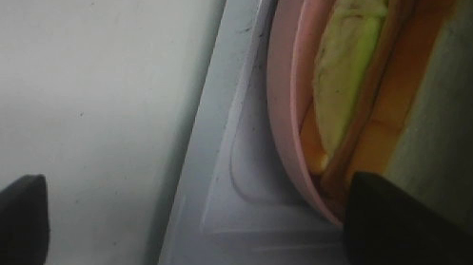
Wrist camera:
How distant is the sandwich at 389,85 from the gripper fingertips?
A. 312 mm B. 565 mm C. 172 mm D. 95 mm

C

